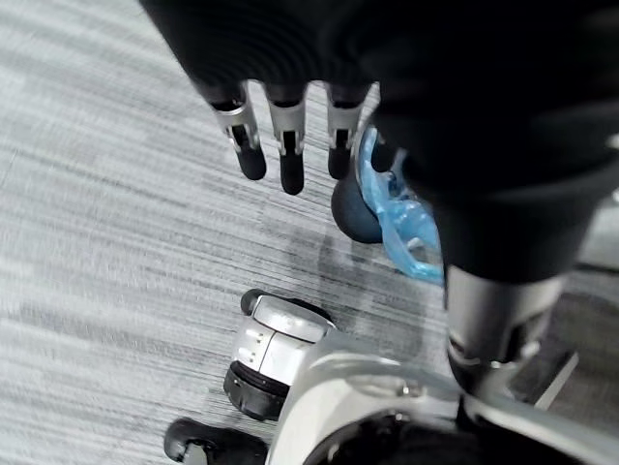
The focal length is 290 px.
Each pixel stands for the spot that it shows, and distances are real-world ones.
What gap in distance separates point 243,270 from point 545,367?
2.275 feet

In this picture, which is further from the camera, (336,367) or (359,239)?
(359,239)

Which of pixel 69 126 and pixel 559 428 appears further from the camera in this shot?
pixel 69 126

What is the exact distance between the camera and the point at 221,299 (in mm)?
555

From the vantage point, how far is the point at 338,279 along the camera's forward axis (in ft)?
1.973

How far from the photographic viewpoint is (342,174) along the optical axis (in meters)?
0.183

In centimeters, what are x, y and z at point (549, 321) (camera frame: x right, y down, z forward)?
(52.6, 18.1, 67.0)

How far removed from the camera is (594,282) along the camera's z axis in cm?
70.5

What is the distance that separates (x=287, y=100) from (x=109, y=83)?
0.637 metres

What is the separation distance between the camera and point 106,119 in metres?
0.551

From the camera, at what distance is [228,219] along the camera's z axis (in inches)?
22.51

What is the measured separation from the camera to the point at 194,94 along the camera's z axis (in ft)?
1.918

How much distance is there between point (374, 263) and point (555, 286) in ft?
1.865

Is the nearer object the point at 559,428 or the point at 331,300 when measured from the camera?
the point at 559,428

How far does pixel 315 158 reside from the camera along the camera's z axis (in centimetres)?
61.8

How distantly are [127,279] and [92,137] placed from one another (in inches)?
10.70

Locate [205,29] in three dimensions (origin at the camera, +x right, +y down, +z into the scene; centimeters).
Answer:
(-2.5, -4.6, 6.4)

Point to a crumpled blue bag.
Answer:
(406, 232)
